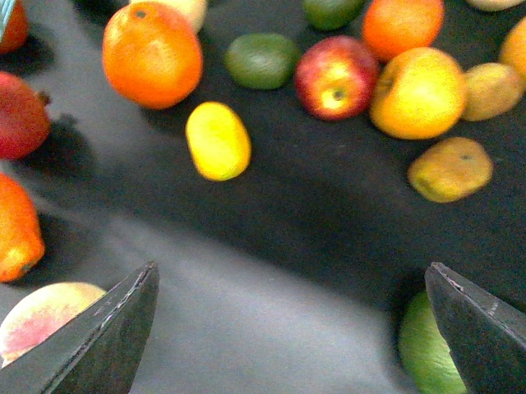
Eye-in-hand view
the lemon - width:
58 mm
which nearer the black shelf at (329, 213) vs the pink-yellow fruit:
the pink-yellow fruit
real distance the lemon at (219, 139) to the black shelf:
129 mm
